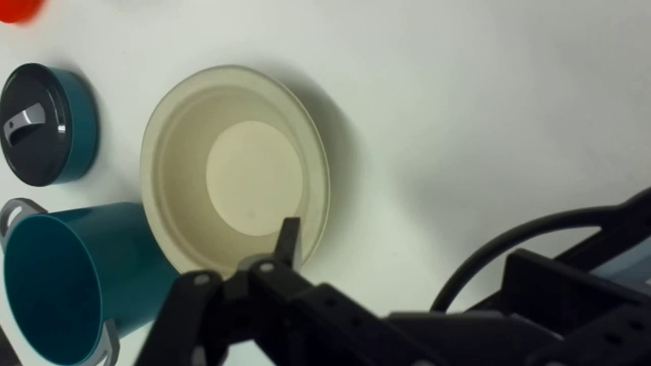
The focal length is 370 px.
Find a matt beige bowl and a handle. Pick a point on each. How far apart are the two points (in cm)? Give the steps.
Matt beige bowl: at (234, 163), depth ≈ 29.0 cm
Handle: at (30, 207), depth ≈ 27.6 cm
Offset in the image plane ≈ 15.0 cm
Depth offset = 29.0 − 27.6 = 1.4 cm
Total distance = √(offset in the image plane² + depth offset²) = √(15.0² + 1.4²) = 15.1 cm
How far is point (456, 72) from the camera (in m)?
0.223
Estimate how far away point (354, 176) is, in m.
0.254
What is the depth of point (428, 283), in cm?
24.2
